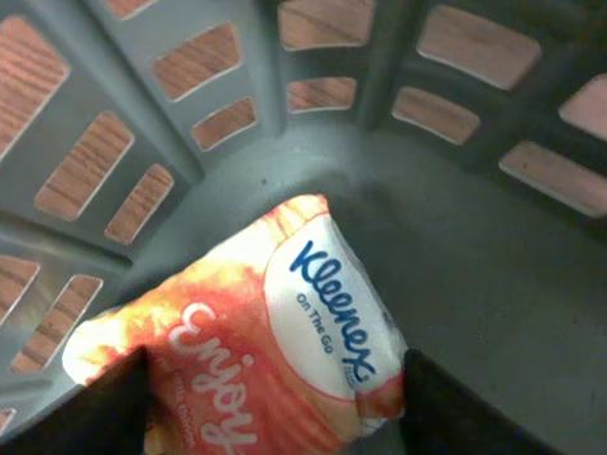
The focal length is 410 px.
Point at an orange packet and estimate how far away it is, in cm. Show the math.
Position in the image: (267, 333)
Edges: (148, 423), (373, 290)
Size in pixels = √((373 − 148)² + (423 − 290)²) = 261 px
True size ≈ 5.7 cm
Distance from the camera = focal length × true size ÷ size in pixels = 410 × 5.7 ÷ 261 = 9.0 cm
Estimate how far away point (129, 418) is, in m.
0.088
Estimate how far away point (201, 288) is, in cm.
9.4
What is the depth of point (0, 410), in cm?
9.0
